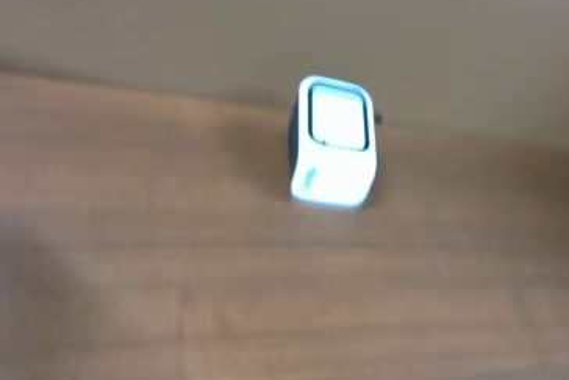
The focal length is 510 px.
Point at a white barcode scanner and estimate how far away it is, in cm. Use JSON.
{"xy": [330, 132], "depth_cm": 54.8}
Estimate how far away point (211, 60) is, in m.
0.596
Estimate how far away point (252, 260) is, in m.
0.492
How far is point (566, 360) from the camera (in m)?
0.549
